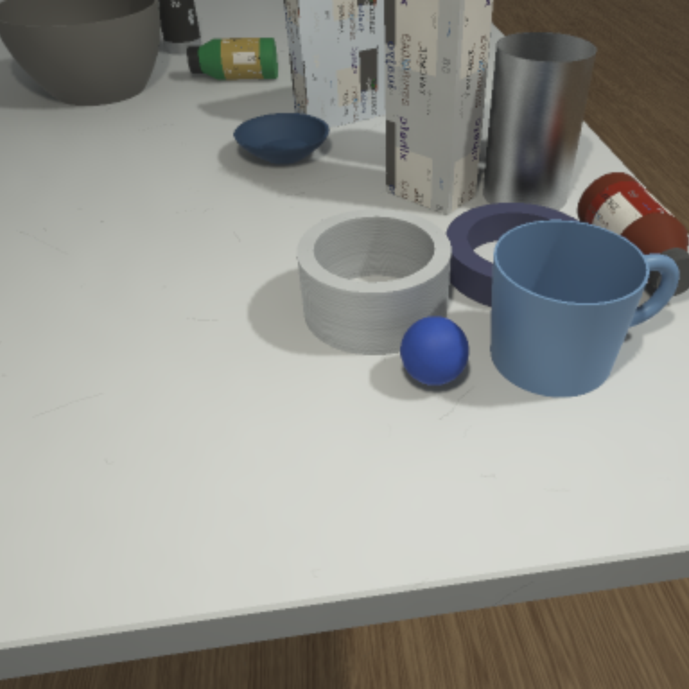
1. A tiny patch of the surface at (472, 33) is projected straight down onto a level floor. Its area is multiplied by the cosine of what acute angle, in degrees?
roughly 90 deg
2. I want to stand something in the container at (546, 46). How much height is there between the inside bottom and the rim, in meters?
roughly 0.115 m
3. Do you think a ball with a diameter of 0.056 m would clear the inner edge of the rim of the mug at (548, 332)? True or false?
true
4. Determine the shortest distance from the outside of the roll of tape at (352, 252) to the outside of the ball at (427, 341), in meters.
roughly 0.007 m
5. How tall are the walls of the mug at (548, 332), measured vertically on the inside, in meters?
roughly 0.068 m
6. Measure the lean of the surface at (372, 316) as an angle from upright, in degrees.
roughly 0 deg
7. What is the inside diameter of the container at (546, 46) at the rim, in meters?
roughly 0.071 m
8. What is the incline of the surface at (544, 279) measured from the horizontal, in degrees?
roughly 86 deg
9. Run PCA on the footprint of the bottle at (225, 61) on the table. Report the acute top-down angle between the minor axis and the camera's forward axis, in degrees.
roughly 0 deg
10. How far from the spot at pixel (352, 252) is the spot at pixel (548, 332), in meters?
roughly 0.165 m
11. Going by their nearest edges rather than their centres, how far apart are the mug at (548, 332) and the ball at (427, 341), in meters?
roughly 0.017 m
